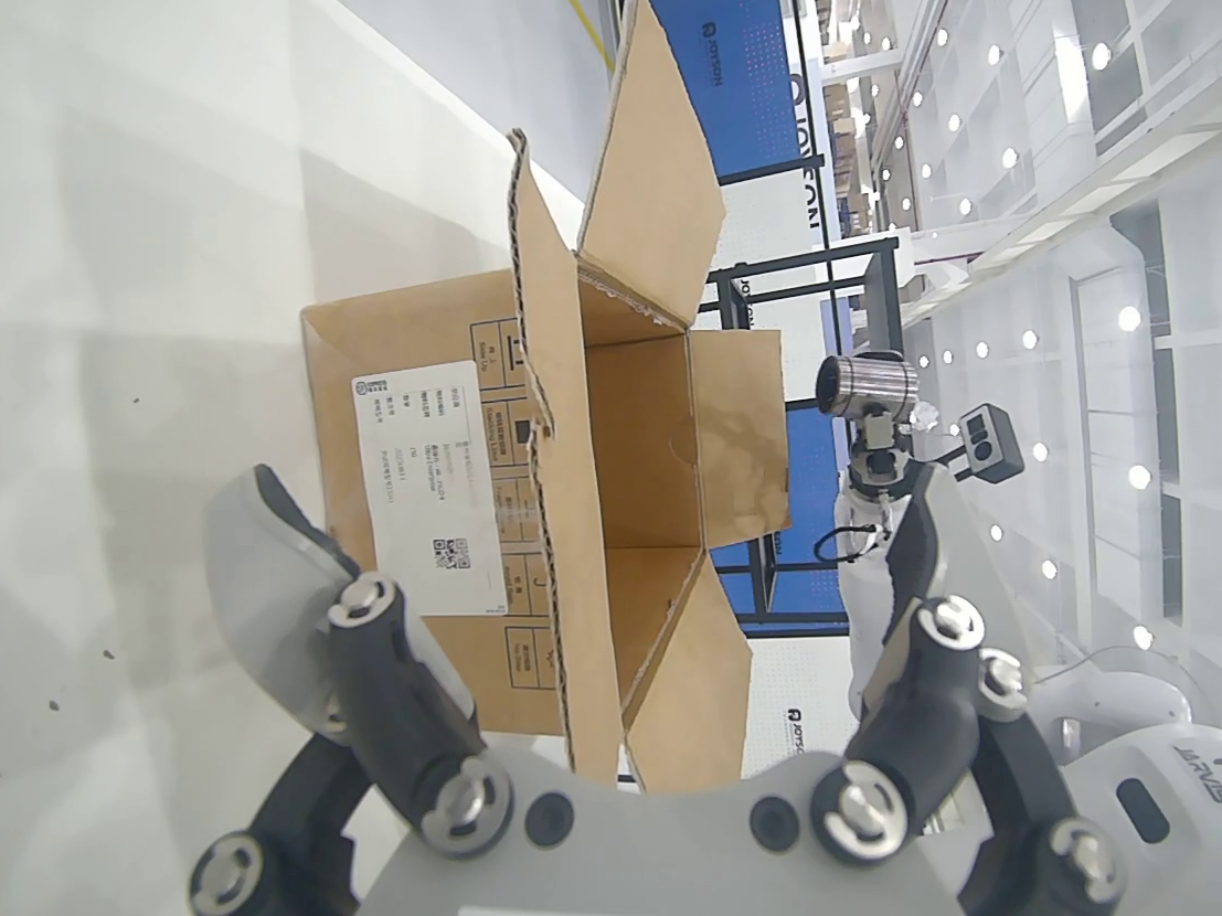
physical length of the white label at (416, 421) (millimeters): 127
